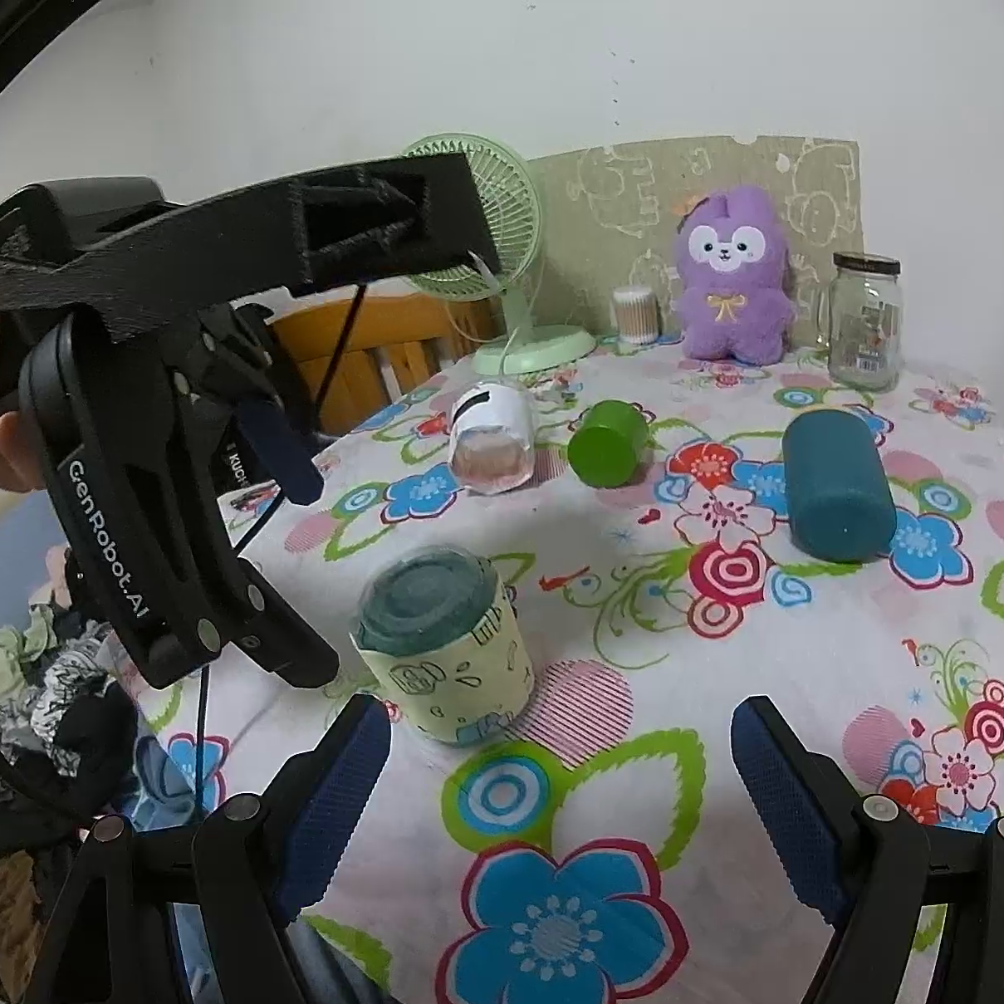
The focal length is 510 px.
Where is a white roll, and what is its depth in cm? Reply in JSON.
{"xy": [493, 441], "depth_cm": 33.7}
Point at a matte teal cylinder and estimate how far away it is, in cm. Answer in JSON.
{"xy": [838, 487], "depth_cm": 23.6}
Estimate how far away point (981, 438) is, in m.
0.334
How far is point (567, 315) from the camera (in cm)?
69.2
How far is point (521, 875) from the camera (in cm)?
16.4
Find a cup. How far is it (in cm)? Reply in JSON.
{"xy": [443, 648], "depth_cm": 17.7}
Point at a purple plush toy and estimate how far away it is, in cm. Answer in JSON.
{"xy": [734, 279], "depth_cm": 46.4}
